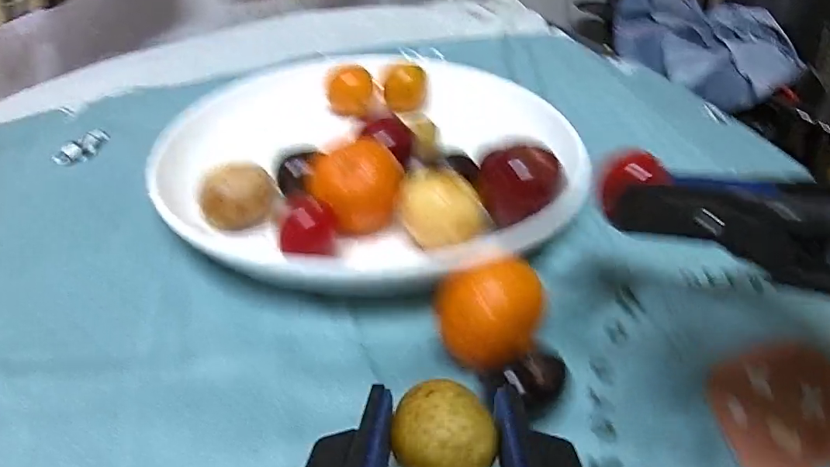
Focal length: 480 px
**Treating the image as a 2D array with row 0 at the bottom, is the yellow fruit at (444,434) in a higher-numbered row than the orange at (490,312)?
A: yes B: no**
B

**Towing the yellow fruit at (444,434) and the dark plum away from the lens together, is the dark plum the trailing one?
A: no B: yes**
A

